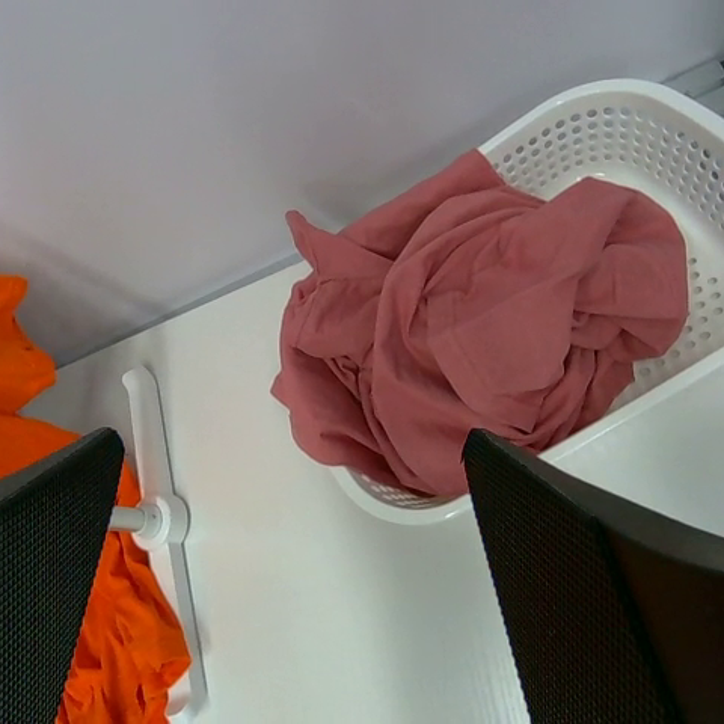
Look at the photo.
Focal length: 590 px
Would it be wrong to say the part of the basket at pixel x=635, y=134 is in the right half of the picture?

No

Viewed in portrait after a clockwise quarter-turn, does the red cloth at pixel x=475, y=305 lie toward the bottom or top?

Bottom

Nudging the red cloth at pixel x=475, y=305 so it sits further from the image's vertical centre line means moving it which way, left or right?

Right

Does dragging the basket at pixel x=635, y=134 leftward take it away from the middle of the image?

No

